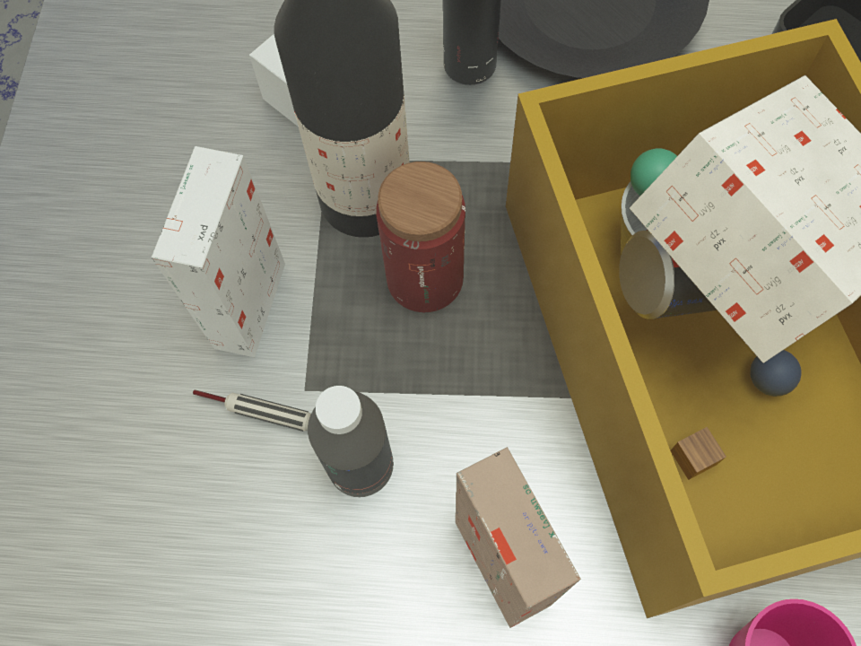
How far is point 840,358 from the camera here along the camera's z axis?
2.520 feet

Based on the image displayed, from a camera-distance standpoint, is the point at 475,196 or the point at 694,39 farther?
the point at 694,39

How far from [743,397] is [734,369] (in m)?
0.025

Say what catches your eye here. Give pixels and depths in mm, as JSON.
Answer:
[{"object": "block", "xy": [698, 453], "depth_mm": 711}, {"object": "screwdriver", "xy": [262, 410], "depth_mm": 748}]

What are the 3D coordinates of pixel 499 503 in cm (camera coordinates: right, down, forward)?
(4.2, 11.2, 55.2)

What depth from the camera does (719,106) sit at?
0.748 meters

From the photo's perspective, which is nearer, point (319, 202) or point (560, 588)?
point (560, 588)

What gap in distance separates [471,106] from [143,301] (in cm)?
36.4

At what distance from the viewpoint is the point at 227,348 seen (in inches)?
30.58

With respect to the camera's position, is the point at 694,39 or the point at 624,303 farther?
the point at 694,39

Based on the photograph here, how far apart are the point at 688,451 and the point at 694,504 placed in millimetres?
47

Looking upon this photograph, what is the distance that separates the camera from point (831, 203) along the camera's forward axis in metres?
0.573

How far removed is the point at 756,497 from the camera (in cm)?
72.4

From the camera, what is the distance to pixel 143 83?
2.949 feet

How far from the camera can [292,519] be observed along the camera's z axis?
72.9cm

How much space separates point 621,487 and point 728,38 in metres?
0.501

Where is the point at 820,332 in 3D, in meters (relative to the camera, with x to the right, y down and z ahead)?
(0.339, 0.008, 0.778)

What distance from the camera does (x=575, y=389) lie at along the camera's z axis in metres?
0.739
